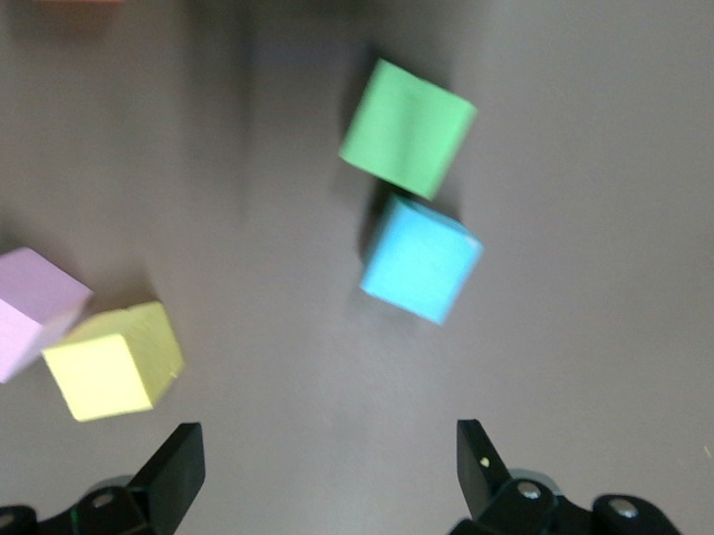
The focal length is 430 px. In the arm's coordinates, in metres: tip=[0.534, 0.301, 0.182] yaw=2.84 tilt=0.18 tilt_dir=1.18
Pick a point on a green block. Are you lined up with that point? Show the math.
Green block: at (409, 125)
Going straight down, the gripper lands at: (346, 276)
Error right in the image ≈ 0.041 m
Error up in the image ≈ 0.111 m
Image right, in the arm's axes = (cos(yaw), sin(yaw)) = (cos(2.84), sin(2.84)) = (-0.955, 0.297)
Image up, in the arm's axes = (-sin(yaw), cos(yaw)) = (-0.297, -0.955)
Move = error right × image right + error up × image up = 0.041 × (-0.955, 0.297) + 0.111 × (-0.297, -0.955) = (-0.072, -0.094) m
New position = tip + move = (0.534, 0.301) + (-0.072, -0.094) = (0.462, 0.207) m
Distance to move = √((-0.072)² + (-0.094)²) = 0.118 m
Lined up (within 0.02 m)? 0.118 ≥ 0.02, so no
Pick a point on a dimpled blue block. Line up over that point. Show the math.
Dimpled blue block: at (422, 255)
Going straight down, the gripper lands at: (346, 276)
Error right in the image ≈ 0.051 m
Error up in the image ≈ 0.032 m
Image right, in the arm's axes = (cos(yaw), sin(yaw)) = (cos(2.84), sin(2.84)) = (-0.955, 0.297)
Image up, in the arm's axes = (-sin(yaw), cos(yaw)) = (-0.297, -0.955)
Move = error right × image right + error up × image up = 0.051 × (-0.955, 0.297) + 0.032 × (-0.297, -0.955) = (-0.058, -0.015) m
New position = tip + move = (0.534, 0.301) + (-0.058, -0.015) = (0.476, 0.286) m
Distance to move = √((-0.058)² + (-0.015)²) = 0.060 m
Lined up to begin with (within 0.02 m)? 0.060 ≥ 0.02, so no
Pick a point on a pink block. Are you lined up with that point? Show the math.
Pink block: at (42, 301)
Going straight down, the gripper lands at: (346, 276)
Error right in the image ≈ -0.214 m
Error up in the image ≈ -0.004 m
Image right, in the arm's axes = (cos(yaw), sin(yaw)) = (cos(2.84), sin(2.84)) = (-0.955, 0.297)
Image up, in the arm's axes = (-sin(yaw), cos(yaw)) = (-0.297, -0.955)
Move = error right × image right + error up × image up = -0.214 × (-0.955, 0.297) + (-0.004) × (-0.297, -0.955) = (0.206, -0.060) m
New position = tip + move = (0.534, 0.301) + (0.206, -0.060) = (0.740, 0.241) m
Distance to move = √(0.206² + (-0.060)²) = 0.215 m
Lined up (within 0.02 m)? 0.215 ≥ 0.02, so no
